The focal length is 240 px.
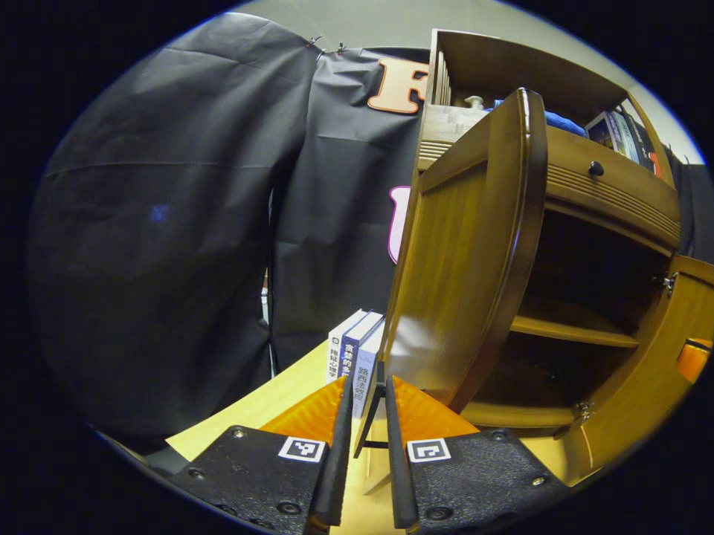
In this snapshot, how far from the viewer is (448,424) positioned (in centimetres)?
7.8

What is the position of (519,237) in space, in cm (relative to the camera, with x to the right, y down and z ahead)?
(7.2, -1.6, 8.8)

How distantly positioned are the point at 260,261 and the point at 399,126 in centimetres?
61.0

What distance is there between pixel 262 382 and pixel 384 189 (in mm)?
907

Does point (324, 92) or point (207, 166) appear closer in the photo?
point (207, 166)

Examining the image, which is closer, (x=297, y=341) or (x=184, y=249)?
(x=184, y=249)

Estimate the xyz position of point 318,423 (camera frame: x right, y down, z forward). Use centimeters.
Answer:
(-1.8, 7.7, 8.2)

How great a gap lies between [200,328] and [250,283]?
20.8 cm

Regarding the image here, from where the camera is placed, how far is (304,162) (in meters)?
0.62

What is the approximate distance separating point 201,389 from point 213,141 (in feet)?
2.64

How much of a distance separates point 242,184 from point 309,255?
31.2 cm

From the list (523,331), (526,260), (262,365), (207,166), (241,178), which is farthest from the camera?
(262,365)

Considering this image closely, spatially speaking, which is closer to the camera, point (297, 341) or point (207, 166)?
point (207, 166)

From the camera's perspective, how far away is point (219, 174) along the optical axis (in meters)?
0.40

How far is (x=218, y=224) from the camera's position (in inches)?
17.51

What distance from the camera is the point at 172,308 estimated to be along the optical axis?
1.353 feet

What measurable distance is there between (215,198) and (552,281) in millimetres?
872

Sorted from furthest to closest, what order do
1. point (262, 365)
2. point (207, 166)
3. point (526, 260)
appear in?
point (262, 365) → point (207, 166) → point (526, 260)

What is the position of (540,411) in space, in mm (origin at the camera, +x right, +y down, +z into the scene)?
(444, 407, 347)

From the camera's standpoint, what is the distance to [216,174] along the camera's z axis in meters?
0.40

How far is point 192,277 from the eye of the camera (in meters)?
0.43

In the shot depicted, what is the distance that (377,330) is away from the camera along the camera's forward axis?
494 mm

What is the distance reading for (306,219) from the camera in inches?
26.20
